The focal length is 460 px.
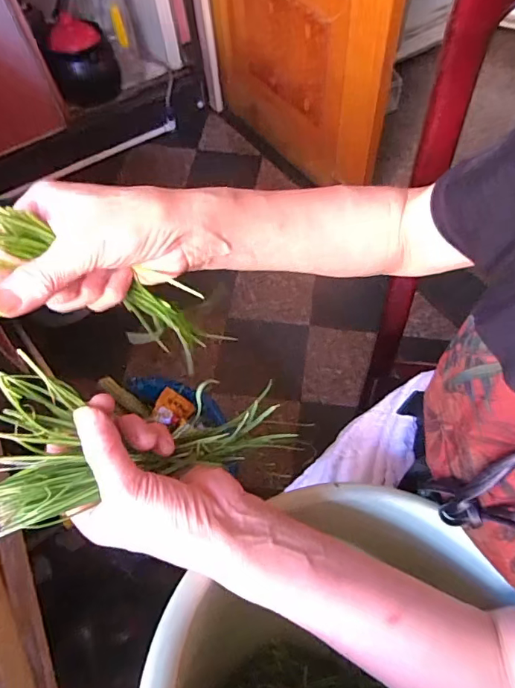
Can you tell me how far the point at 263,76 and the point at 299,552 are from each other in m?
1.585

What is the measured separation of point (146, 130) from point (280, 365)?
41.97 inches

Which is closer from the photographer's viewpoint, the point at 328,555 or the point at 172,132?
the point at 328,555

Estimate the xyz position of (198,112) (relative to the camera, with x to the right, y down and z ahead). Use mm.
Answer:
(-202, -835, 1789)

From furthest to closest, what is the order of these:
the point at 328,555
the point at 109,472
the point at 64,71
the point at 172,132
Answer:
the point at 172,132
the point at 64,71
the point at 328,555
the point at 109,472

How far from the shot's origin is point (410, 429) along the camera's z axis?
1.613ft

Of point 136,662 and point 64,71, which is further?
point 64,71

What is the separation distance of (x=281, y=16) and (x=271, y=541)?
143.1 cm

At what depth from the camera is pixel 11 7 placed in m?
1.363

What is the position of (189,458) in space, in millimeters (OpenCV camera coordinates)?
(-45, 80, 317)

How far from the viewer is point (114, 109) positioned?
1700 millimetres

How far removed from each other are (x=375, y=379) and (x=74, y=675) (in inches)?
27.99

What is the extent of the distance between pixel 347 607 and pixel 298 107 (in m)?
1.484

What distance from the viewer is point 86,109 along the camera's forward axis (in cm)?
167.2

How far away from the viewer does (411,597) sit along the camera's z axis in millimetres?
299

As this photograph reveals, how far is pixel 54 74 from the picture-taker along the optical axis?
1.564m

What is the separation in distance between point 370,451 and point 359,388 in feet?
2.179

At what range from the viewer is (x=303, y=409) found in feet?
3.769

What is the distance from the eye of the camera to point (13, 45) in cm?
144.5

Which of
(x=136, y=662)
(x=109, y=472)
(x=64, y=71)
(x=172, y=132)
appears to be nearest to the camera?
(x=109, y=472)

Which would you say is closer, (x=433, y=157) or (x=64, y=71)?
(x=433, y=157)

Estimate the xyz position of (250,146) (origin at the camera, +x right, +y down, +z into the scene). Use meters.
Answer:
(-0.013, -0.718, 1.769)

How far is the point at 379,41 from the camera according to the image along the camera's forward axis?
1081 mm
